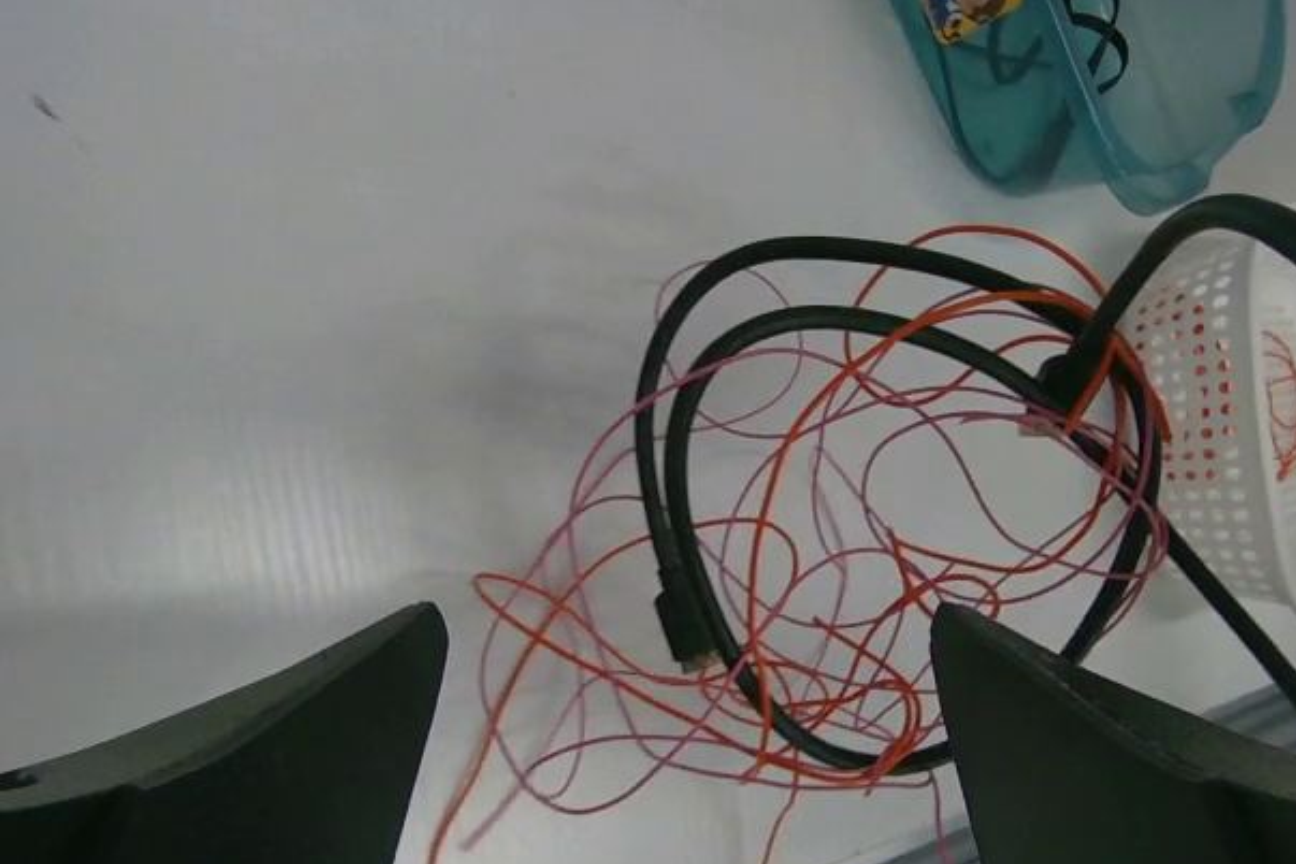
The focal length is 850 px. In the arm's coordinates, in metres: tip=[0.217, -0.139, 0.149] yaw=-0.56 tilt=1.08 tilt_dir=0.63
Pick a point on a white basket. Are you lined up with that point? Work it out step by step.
White basket: at (1211, 372)
Where the gripper would land if lowered straight down: (430, 607)
Error right in the image ≈ 0.397 m
Error up in the image ≈ 0.123 m
Image right, in the arm's axes = (cos(yaw), sin(yaw)) = (cos(-0.56), sin(-0.56)) = (0.847, -0.531)
Image up, in the arm's axes = (-sin(yaw), cos(yaw)) = (0.531, 0.847)
Move = error right * image right + error up * image up = 0.397 * (0.847, -0.531) + 0.123 * (0.531, 0.847) = (0.402, -0.107) m
New position = tip + move = (0.217, -0.139) + (0.402, -0.107) = (0.619, -0.246) m
Length of the move = sqrt(0.402^2 + (-0.107)^2) = 0.416 m
Lined up (within 0.02 m)? 0.416 >= 0.02, so no
